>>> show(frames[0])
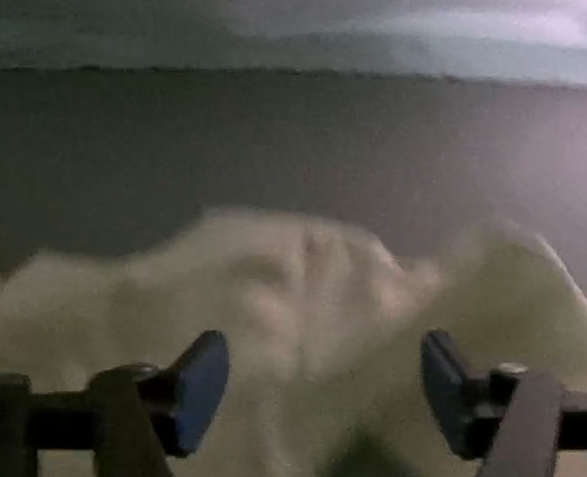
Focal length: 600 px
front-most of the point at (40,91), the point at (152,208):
point at (152,208)
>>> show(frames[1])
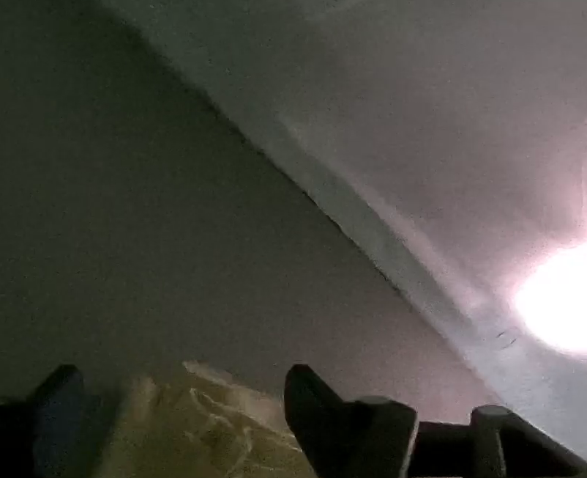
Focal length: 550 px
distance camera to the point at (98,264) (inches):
10
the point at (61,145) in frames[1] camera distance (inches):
10
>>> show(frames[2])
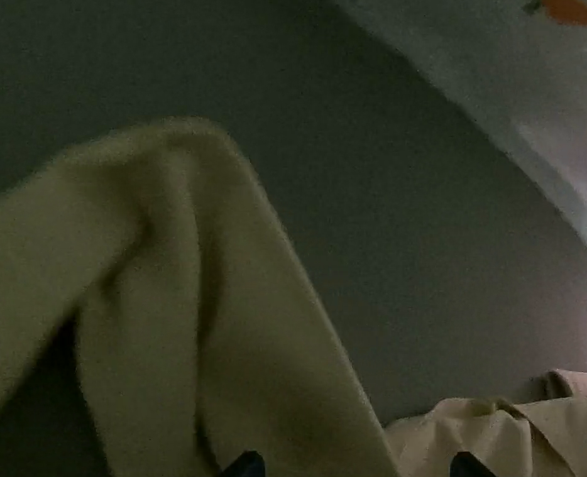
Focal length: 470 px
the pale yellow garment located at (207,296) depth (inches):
7
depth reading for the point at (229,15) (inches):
11
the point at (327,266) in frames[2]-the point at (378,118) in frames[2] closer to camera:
point at (327,266) in frames[2]
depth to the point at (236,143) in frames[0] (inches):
17
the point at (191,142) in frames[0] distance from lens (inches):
18
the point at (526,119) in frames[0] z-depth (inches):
17
